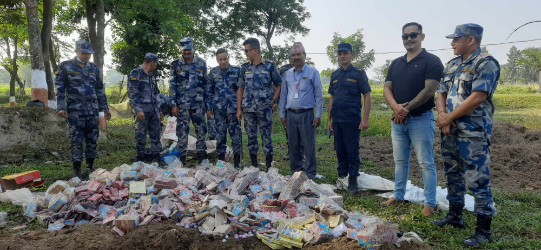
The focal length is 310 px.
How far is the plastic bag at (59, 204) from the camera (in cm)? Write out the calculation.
Edge pixels: (49, 210), (64, 195)
Actual size: about 24.4 cm
Apparent size = sqrt((64 - 49)^2 + (210 - 195)^2) = 21 px
Distance = focal length * actual size / apparent size = 310 * 24.4 / 21 = 360.2 cm
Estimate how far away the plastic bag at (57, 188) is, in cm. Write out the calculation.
Edge pixels: (45, 193), (67, 183)
Actual size: about 31.1 cm
Apparent size = sqrt((67 - 45)^2 + (193 - 183)^2) = 24 px
Distance = focal length * actual size / apparent size = 310 * 31.1 / 24 = 401.7 cm
